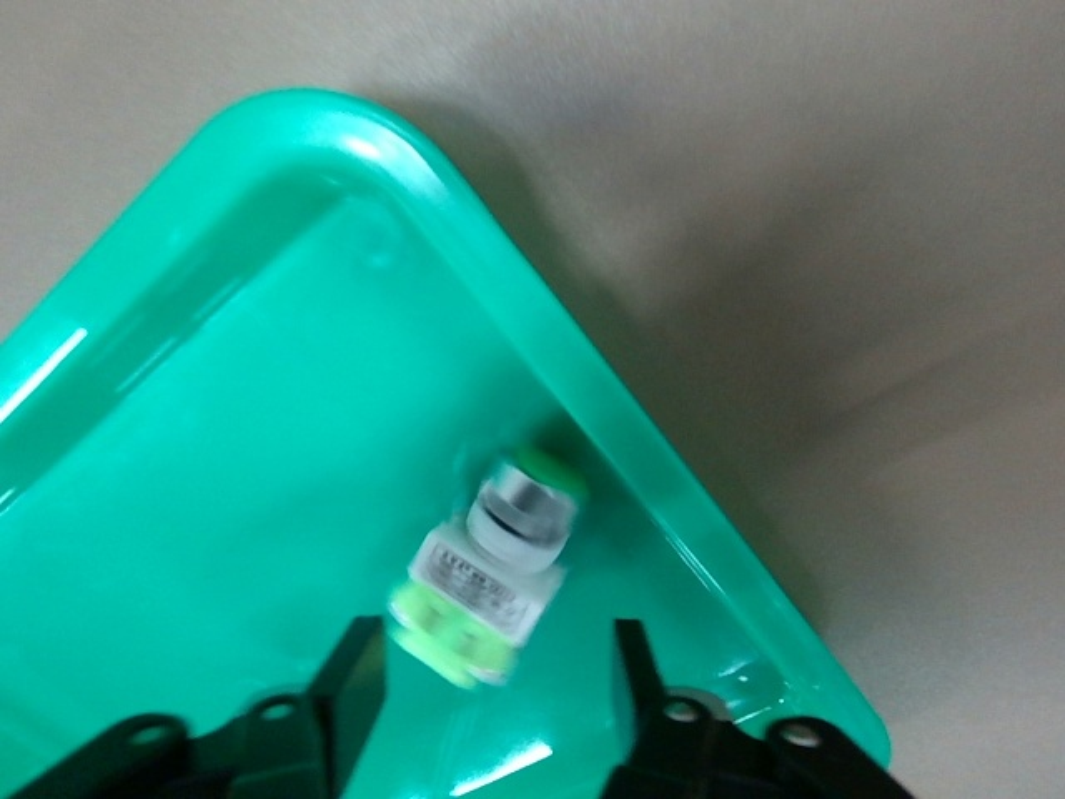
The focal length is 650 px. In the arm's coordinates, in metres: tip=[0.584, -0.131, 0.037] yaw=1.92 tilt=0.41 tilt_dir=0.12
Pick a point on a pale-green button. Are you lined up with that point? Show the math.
Pale-green button: at (491, 575)
Where the gripper would land: (507, 596)
Gap right in the image ≈ -0.004 m
Gap up in the image ≈ 0.006 m
Image right, in the arm's axes = (cos(yaw), sin(yaw)) = (cos(1.92), sin(1.92)) = (-0.342, 0.940)
Image up, in the arm's axes = (-sin(yaw), cos(yaw)) = (-0.940, -0.342)
Move = gap right * image right + gap up * image up = -0.004 * (-0.342, 0.940) + 0.006 * (-0.940, -0.342) = (-0.004, -0.006) m
Target = tip + move = (0.584, -0.131) + (-0.004, -0.006) = (0.580, -0.137) m
Distance to move = sqrt((-0.004)^2 + (-0.006)^2) = 0.007 m
Lined up (within 0.02 m)? 0.007 < 0.02, so yes
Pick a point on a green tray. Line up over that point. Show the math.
Green tray: at (202, 418)
Where the gripper would land: (507, 596)
Gap right in the image ≈ -0.093 m
Gap up in the image ≈ 0.041 m
Image right, in the arm's axes = (cos(yaw), sin(yaw)) = (cos(1.92), sin(1.92)) = (-0.342, 0.940)
Image up, in the arm's axes = (-sin(yaw), cos(yaw)) = (-0.940, -0.342)
Move = gap right * image right + gap up * image up = -0.093 * (-0.342, 0.940) + 0.041 * (-0.940, -0.342) = (-0.007, -0.101) m
Target = tip + move = (0.584, -0.131) + (-0.007, -0.101) = (0.577, -0.232) m
Distance to move = sqrt((-0.007)^2 + (-0.101)^2) = 0.101 m
Already lined up (within 0.02 m)? 0.101 >= 0.02, so no
